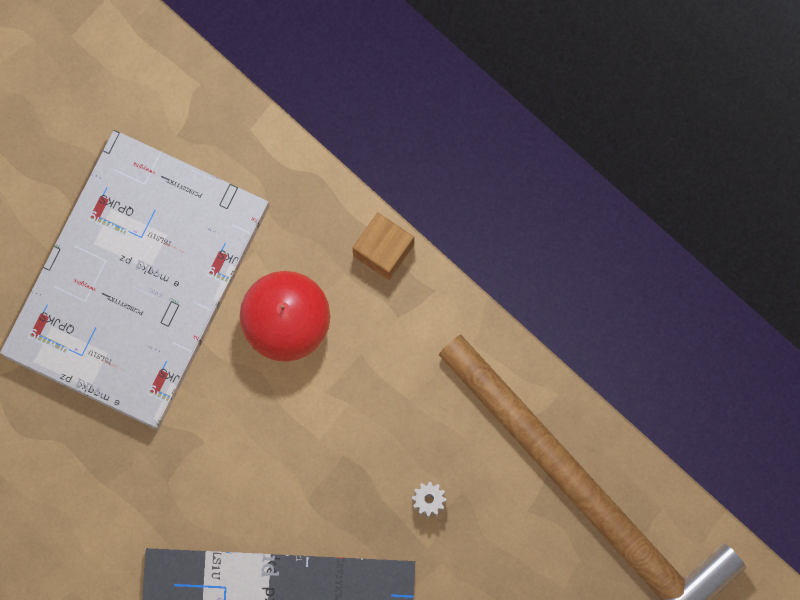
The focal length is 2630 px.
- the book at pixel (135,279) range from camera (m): 2.13
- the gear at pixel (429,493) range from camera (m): 2.10
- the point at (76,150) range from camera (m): 2.17
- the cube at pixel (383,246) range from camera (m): 2.12
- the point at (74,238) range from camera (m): 2.14
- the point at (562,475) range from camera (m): 2.09
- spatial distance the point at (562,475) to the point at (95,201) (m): 0.44
